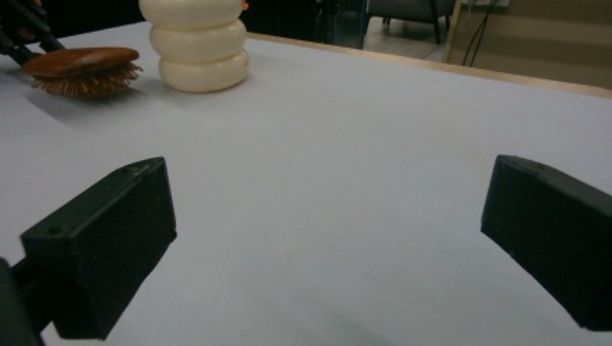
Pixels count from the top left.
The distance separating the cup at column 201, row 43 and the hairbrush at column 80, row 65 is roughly 11.2 cm.
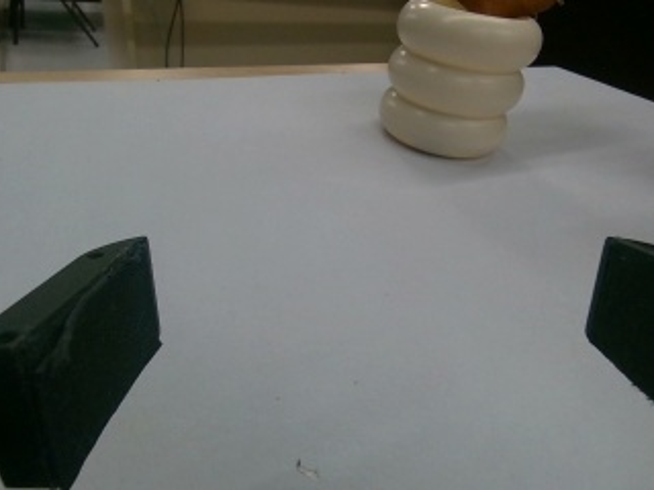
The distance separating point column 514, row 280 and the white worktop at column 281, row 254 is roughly 12.1 cm.
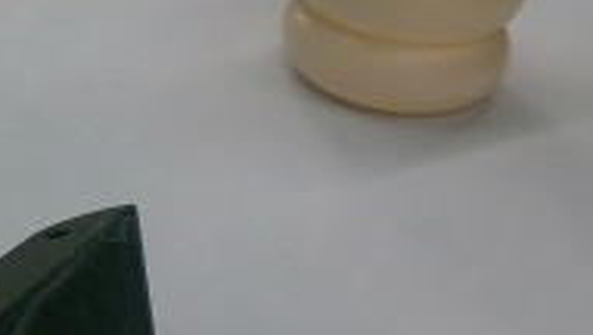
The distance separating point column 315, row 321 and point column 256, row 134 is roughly 10.0 cm.
